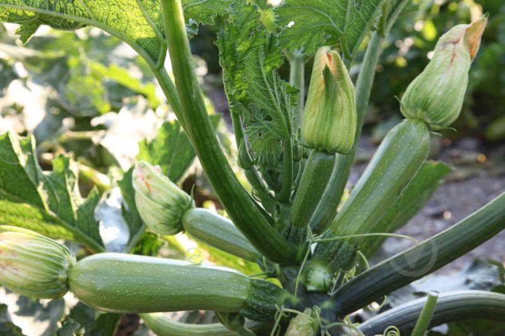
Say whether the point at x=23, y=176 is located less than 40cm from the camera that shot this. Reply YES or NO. NO
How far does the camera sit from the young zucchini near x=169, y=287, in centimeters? It's roughly 70.9cm from the lens.
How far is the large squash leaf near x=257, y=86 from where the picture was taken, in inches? Estimated at 29.2in.
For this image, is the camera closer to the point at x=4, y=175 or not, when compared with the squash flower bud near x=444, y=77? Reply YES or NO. NO
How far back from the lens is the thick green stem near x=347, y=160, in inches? Around 31.6in.
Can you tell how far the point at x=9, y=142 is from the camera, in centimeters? Its depth is about 85.9cm.
